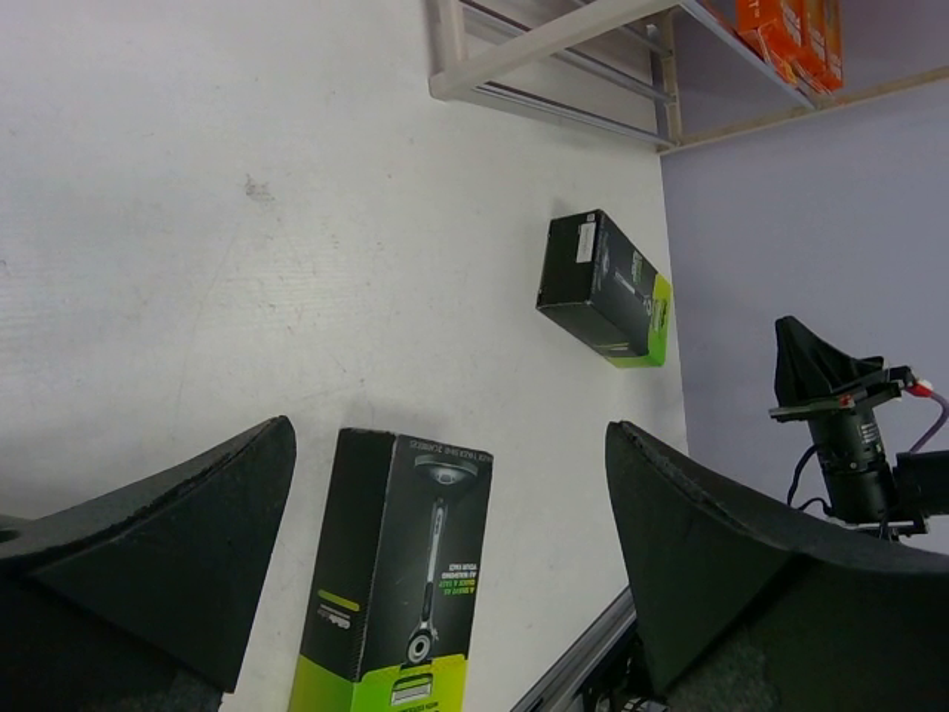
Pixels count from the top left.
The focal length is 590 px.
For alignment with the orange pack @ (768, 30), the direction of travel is right.
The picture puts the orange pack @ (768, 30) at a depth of 40.8 centimeters.
